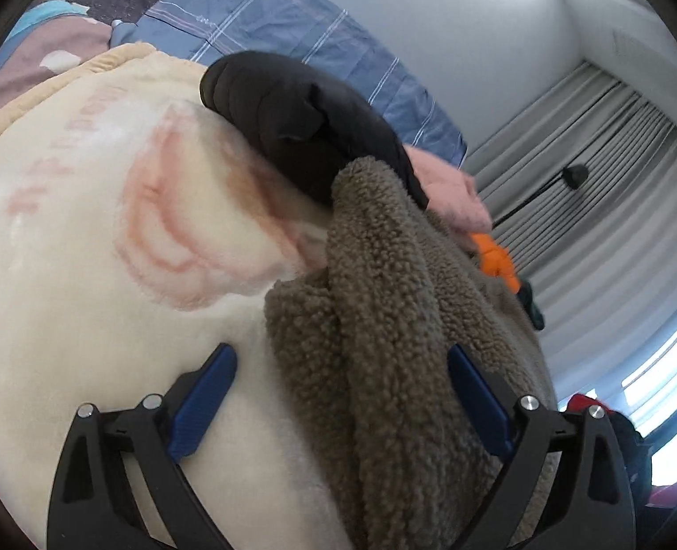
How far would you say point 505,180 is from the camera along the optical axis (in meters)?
1.428

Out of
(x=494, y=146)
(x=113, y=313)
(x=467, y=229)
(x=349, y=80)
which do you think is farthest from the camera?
(x=494, y=146)

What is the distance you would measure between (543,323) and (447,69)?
1.288 meters

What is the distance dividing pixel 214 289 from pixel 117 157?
11.5 cm

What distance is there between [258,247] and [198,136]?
0.396ft

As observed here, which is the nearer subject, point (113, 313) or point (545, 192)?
point (113, 313)

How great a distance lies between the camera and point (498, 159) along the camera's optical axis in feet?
4.842

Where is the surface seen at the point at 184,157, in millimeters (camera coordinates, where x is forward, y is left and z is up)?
(162, 111, 84)

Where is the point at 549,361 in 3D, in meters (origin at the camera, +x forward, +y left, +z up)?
(1.072, -1.113, -0.460)

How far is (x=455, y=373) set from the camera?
98mm

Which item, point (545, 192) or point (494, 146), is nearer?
point (545, 192)

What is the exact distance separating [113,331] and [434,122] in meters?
1.487

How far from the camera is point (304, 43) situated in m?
0.690

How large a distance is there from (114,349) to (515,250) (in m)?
1.676

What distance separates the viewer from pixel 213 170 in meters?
0.175

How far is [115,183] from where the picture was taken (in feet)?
0.365

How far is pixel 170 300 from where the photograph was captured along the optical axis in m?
0.109

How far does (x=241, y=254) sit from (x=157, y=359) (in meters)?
0.081

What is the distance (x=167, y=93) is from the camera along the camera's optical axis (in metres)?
0.212

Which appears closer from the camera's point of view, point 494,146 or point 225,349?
point 225,349

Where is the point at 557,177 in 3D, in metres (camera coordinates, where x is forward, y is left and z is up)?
(1.148, -1.285, 0.571)

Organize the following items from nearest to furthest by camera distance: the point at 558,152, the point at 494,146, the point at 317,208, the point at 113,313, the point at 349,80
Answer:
the point at 113,313, the point at 317,208, the point at 349,80, the point at 558,152, the point at 494,146

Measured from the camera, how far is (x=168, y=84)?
0.233m
